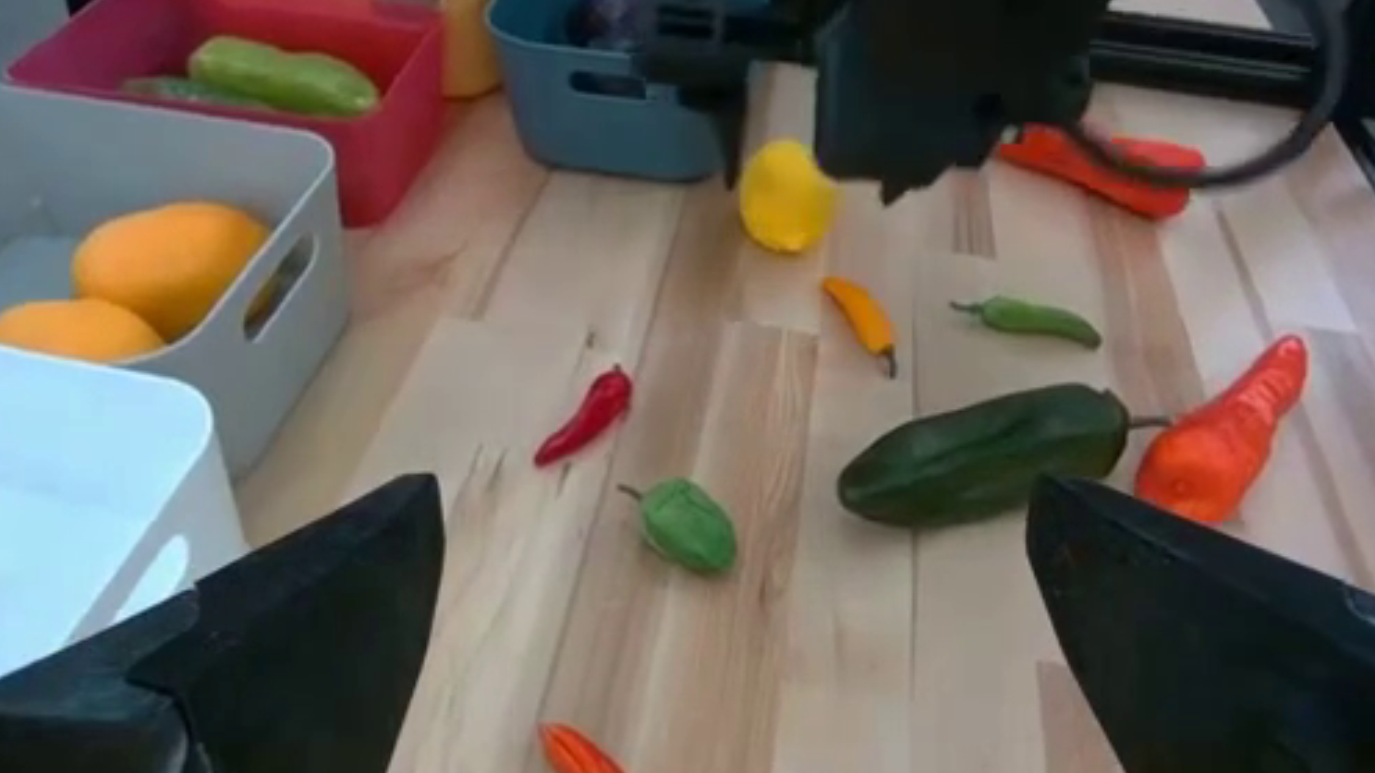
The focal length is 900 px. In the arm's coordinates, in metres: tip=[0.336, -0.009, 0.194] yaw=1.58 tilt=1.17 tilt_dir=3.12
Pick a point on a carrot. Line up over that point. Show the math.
Carrot: at (1221, 422)
Where the gripper would land: below the image
Offset right in the image ≈ 0.221 m
Offset up in the image ≈ 0.171 m
Image right, in the arm's axes = (cos(yaw), sin(yaw)) = (cos(1.58), sin(1.58)) = (-0.009, 1.000)
Image up, in the arm's axes = (-sin(yaw), cos(yaw)) = (-1.000, -0.009)
Move = offset right · image right + offset up · image up = 0.221 · (-0.009, 1.000) + 0.171 · (-1.000, -0.009) = (-0.173, 0.219) m
Goal = tip + move = (0.336, -0.009) + (-0.173, 0.219) = (0.163, 0.210) m
Distance to move = √((-0.173)² + 0.219²) = 0.279 m
Already lined up (within 0.02 m)? 0.279 ≥ 0.02, so no
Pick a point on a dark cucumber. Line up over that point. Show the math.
Dark cucumber: at (982, 458)
Where the gripper would land: below the image
Offset right in the image ≈ 0.125 m
Offset up in the image ≈ 0.156 m
Image right, in the arm's axes = (cos(yaw), sin(yaw)) = (cos(1.58), sin(1.58)) = (-0.009, 1.000)
Image up, in the arm's axes = (-sin(yaw), cos(yaw)) = (-1.000, -0.009)
Move = offset right · image right + offset up · image up = 0.125 · (-0.009, 1.000) + 0.156 · (-1.000, -0.009) = (-0.157, 0.124) m
Goal = tip + move = (0.336, -0.009) + (-0.157, 0.124) = (0.179, 0.115) m
Distance to move = √((-0.157)² + 0.124²) = 0.200 m
Already lined up (within 0.02 m)? 0.200 ≥ 0.02, so no
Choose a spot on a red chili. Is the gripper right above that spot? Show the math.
Red chili: at (583, 419)
Where the gripper would land: below the image
Offset right in the image ≈ -0.026 m
Offset up in the image ≈ 0.186 m
Image right, in the arm's axes = (cos(yaw), sin(yaw)) = (cos(1.58), sin(1.58)) = (-0.009, 1.000)
Image up, in the arm's axes = (-sin(yaw), cos(yaw)) = (-1.000, -0.009)
Move = offset right · image right + offset up · image up = -0.026 · (-0.009, 1.000) + 0.186 · (-1.000, -0.009) = (-0.186, -0.028) m
Goal = tip + move = (0.336, -0.009) + (-0.186, -0.028) = (0.150, -0.037) m
Distance to move = √((-0.186)² + (-0.028)²) = 0.188 m
Lined up (within 0.02 m)? 0.188 ≥ 0.02, so no
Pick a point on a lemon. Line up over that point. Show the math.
Lemon: at (785, 195)
Where the gripper would land: below the image
Offset right in the image ≈ 0.063 m
Offset up in the image ≈ 0.307 m
Image right, in the arm's axes = (cos(yaw), sin(yaw)) = (cos(1.58), sin(1.58)) = (-0.009, 1.000)
Image up, in the arm's axes = (-sin(yaw), cos(yaw)) = (-1.000, -0.009)
Move = offset right · image right + offset up · image up = 0.063 · (-0.009, 1.000) + 0.307 · (-1.000, -0.009) = (-0.308, 0.060) m
Goal = tip + move = (0.336, -0.009) + (-0.308, 0.060) = (0.028, 0.051) m
Distance to move = √((-0.308)² + 0.060²) = 0.314 m
Already lined up (within 0.02 m)? 0.314 ≥ 0.02, so no
